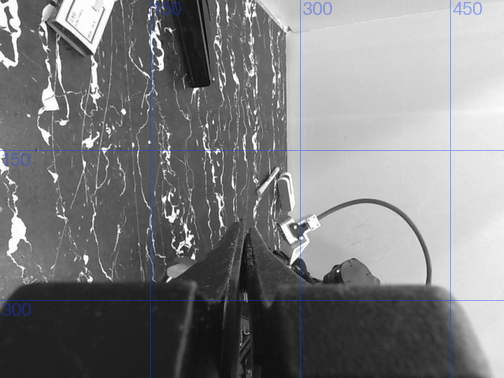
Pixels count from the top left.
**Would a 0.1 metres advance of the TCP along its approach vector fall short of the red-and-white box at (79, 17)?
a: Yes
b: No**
a

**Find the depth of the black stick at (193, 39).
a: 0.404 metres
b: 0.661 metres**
a

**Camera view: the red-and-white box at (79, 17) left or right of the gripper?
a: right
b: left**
b

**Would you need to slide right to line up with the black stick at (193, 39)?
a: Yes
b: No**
b

